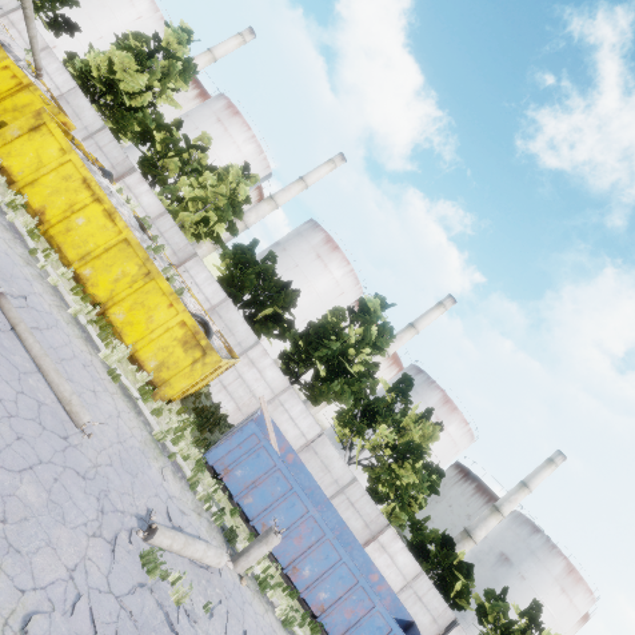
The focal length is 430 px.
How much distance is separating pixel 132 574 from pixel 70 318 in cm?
801

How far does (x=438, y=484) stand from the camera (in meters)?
30.0

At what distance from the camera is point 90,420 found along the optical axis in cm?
1075

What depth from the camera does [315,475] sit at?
22483mm

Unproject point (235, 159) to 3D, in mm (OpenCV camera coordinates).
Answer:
(-10724, -21053, 56116)

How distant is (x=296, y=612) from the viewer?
13.4 metres

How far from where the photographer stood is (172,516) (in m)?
11.2

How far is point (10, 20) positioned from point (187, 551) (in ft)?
97.0

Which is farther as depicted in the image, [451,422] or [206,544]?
[451,422]

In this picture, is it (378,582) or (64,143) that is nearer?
(64,143)

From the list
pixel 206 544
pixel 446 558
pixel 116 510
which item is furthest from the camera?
pixel 446 558

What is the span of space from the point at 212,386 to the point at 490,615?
22.5m

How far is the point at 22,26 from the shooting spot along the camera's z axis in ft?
79.0

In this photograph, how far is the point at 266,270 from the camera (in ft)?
96.5

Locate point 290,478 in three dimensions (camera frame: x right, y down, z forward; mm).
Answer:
(-927, 5681, 15663)

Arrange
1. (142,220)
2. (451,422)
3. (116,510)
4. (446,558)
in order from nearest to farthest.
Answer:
(116,510)
(142,220)
(446,558)
(451,422)

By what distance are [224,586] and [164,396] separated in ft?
21.1

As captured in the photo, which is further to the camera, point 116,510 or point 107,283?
point 107,283

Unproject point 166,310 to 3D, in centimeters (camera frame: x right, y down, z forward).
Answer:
(-541, -32, 1575)

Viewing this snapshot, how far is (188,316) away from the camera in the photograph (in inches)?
618

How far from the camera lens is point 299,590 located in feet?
50.5

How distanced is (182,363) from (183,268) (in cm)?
903

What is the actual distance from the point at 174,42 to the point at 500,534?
6522 cm
